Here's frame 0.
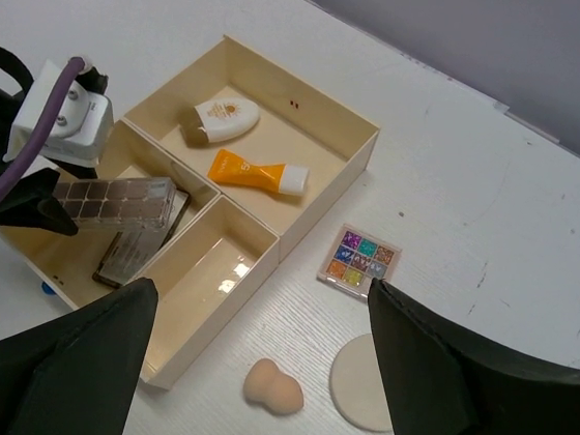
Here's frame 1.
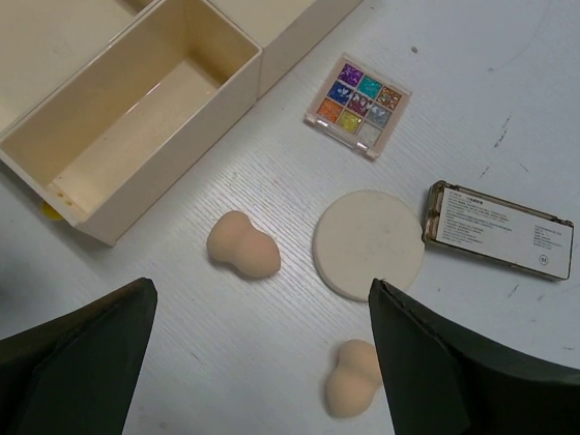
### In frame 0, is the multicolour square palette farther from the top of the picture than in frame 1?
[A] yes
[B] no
[A] yes

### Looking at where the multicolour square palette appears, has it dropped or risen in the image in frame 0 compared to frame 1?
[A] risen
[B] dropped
[B] dropped

